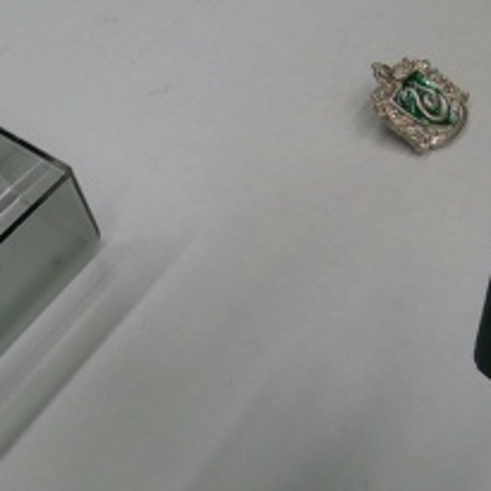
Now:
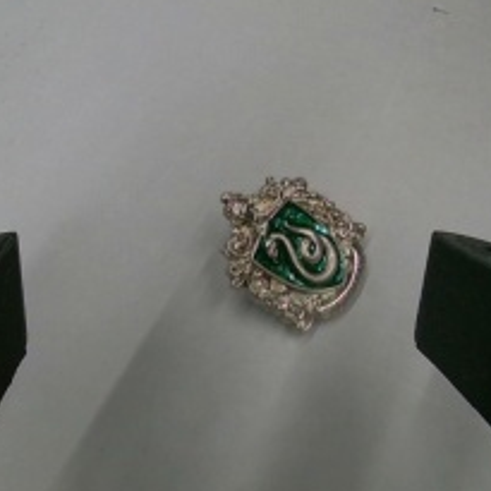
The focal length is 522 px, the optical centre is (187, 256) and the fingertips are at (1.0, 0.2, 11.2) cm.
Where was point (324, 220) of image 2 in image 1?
[441, 86]
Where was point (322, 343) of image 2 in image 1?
[435, 159]
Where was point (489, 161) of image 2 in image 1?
out of view
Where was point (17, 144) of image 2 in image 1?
[222, 48]
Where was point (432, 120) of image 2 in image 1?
out of view
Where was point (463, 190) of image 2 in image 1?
out of view
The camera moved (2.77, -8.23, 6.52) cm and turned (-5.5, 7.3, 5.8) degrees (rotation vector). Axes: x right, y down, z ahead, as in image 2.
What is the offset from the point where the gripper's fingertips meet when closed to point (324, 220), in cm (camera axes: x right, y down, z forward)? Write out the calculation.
Match in image 1: (441, 86)
Lens distortion: small
Corrected for the turn = (441, 86) rotated by (5.5, -7.3, -5.8) degrees = (351, 17)
Disparity in y = 17 − 220 = -203 px
Pixels from centre = 17 − 256 = -239 px
Depth = (focal length × move down − pixels from centre × move ahead) / disparity = (522 × (-8.23) − (-239) × 6.52) / (-203) = (-4296.06 − (-1558.28)) / (-203) = -2737.78 / (-203) = 13.5 cm
Right of the camera = (x − centre x) × depth / focal length = (324 − 187) × 13.5 / 522 = 3.5 cm
Down from the camera = (y − centre y) × depth / focal length = (220 − 256) × 13.5 / 522 = -0.9 cm
From the fingertips = (right, down, depth) − fingertips = (3.5, -0.9, 13.5) − (1.0, 0.2, 11.2) = (2.5, -1.1, 2.3) cm
Would closing now pinch that exact spot? no
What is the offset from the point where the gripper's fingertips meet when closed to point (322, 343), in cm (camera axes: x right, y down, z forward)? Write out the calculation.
Match in image 1: (435, 159)
Lens distortion: small
Corrected for the turn = (435, 159) rotated by (5.5, -7.3, -5.8) degrees = (350, 91)
Disparity in y = 91 − 343 = -252 px
Pixels from centre = 91 − 256 = -165 px
Depth = (focal length × move down − pixels from centre × move ahead) / disparity = (522 × (-8.23) − (-165) × 6.52) / (-252) = (-4296.06 − (-1075.8)) / (-252) = -3220.26 / (-252) = 12.8 cm
Right of the camera = (x − centre x) × depth / focal length = (322 − 187) × 12.8 / 522 = 3.3 cm
Down from the camera = (y − centre y) × depth / focal length = (343 − 256) × 12.8 / 522 = 2.1 cm
From the fingertips = (right, down, depth) − fingertips = (3.3, 2.1, 12.8) − (1.0, 0.2, 11.2) = (2.3, 1.9, 1.6) cm
Would closing now pinch that exact spot? no
